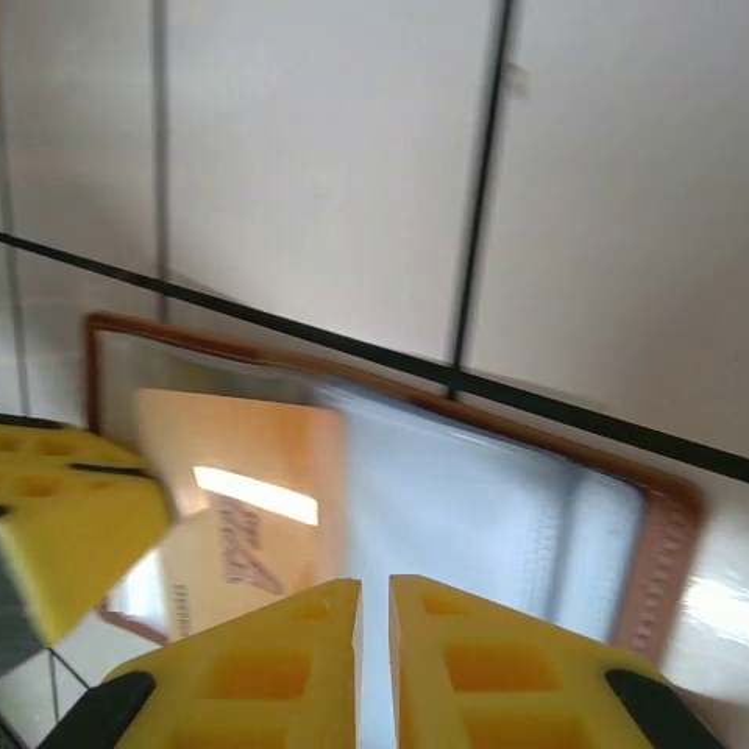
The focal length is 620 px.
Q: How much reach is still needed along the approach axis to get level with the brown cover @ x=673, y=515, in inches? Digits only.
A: 0.6
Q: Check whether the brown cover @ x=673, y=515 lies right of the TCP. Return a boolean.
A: true
